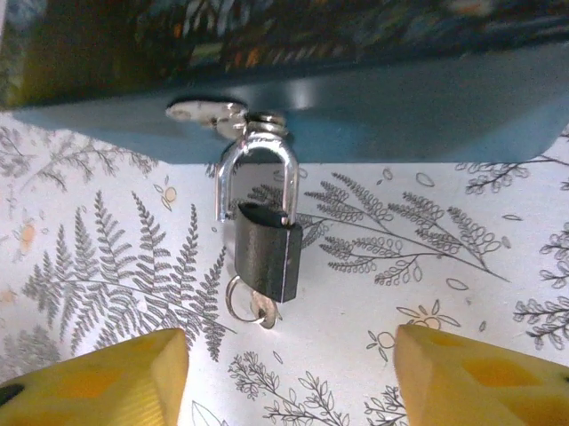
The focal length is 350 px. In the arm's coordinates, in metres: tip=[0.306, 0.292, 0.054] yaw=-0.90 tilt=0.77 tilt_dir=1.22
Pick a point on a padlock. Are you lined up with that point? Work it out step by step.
Padlock: at (268, 257)
Where the gripper would land if lowered vertically: (339, 326)
Error right in the image ≈ -0.011 m
Error up in the image ≈ 0.024 m
Image right, in the arm's axes = (cos(yaw), sin(yaw)) = (cos(-0.90), sin(-0.90)) = (0.622, -0.783)
Image up, in the arm's axes = (-sin(yaw), cos(yaw)) = (0.783, 0.622)
Move = error right × image right + error up × image up = -0.011 × (0.622, -0.783) + 0.024 × (0.783, 0.622) = (0.012, 0.024) m
Target = tip + move = (0.306, 0.292) + (0.012, 0.024) = (0.318, 0.316) m
Distance to move = √(0.012² + 0.024²) = 0.027 m
Lined up (within 0.02 m)? 0.027 ≥ 0.02, so no
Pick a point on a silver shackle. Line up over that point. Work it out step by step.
Silver shackle: at (259, 169)
Where the gripper would land if lowered vertically: (339, 326)
Error right in the image ≈ -0.032 m
Error up in the image ≈ 0.065 m
Image right, in the arm's axes = (cos(yaw), sin(yaw)) = (cos(-0.90), sin(-0.90)) = (0.622, -0.783)
Image up, in the arm's axes = (-sin(yaw), cos(yaw)) = (0.783, 0.622)
Move = error right × image right + error up × image up = -0.032 × (0.622, -0.783) + 0.065 × (0.783, 0.622) = (0.031, 0.065) m
Target = tip + move = (0.306, 0.292) + (0.031, 0.065) = (0.337, 0.357) m
Distance to move = √(0.031² + 0.065²) = 0.072 m
Lined up to begin with (within 0.02 m)? 0.072 ≥ 0.02, so no
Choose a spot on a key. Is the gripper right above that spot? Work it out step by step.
Key: at (264, 309)
Where the gripper would land if lowered vertically: (339, 326)
Error right in the image ≈ -0.031 m
Error up in the image ≈ 0.006 m
Image right, in the arm's axes = (cos(yaw), sin(yaw)) = (cos(-0.90), sin(-0.90)) = (0.622, -0.783)
Image up, in the arm's axes = (-sin(yaw), cos(yaw)) = (0.783, 0.622)
Move = error right × image right + error up × image up = -0.031 × (0.622, -0.783) + 0.006 × (0.783, 0.622) = (-0.015, 0.028) m
Target = tip + move = (0.306, 0.292) + (-0.015, 0.028) = (0.291, 0.320) m
Distance to move = √((-0.015)² + 0.028²) = 0.032 m
Lined up (within 0.02 m)? 0.032 ≥ 0.02, so no
